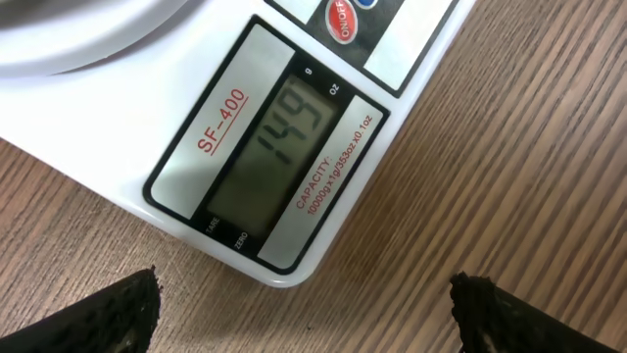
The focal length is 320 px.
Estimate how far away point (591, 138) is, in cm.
13.7
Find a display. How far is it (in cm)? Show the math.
Pixel: (247, 200)
Endpoints: (233, 224), (315, 90)
Size in pixels = √((315 - 233)² + (224 - 90)²) = 157 px
True size ≈ 5.1 cm
Distance from the camera = focal length × true size / size in pixels = 320 × 5.1 / 157 = 10.4 cm
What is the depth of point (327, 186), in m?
0.109
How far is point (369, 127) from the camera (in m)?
0.110
